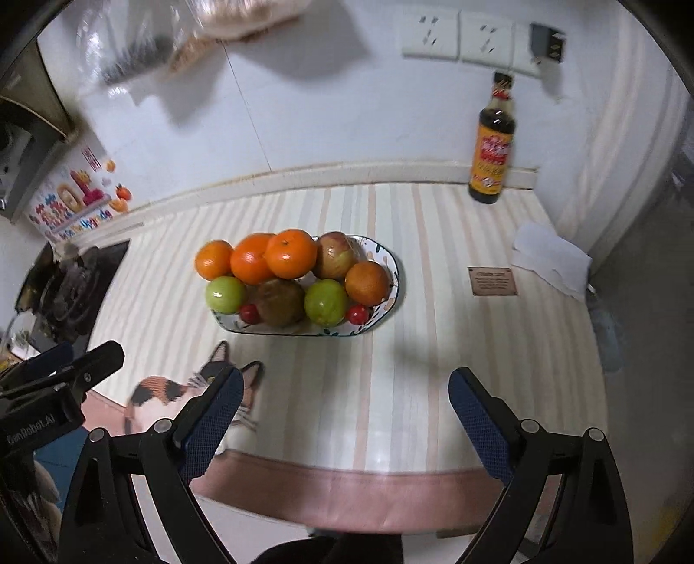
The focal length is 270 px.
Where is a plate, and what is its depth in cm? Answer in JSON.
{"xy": [374, 251], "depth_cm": 37.7}
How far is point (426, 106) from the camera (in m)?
0.348
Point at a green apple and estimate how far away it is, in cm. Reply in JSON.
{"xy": [225, 294], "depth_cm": 33.6}
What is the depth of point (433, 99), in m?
0.334
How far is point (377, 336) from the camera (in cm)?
33.8
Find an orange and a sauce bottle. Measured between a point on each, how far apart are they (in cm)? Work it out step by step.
Orange: pixel (292, 249), depth ≈ 30.0 cm
Sauce bottle: pixel (497, 124), depth ≈ 29.6 cm
Gap across the image ≈ 35.6 cm
Depth gap = 30.0 − 29.6 = 0.4 cm
Total distance = √(gap across the image² + depth gap²) = √(35.6² + 0.4²) = 35.6 cm
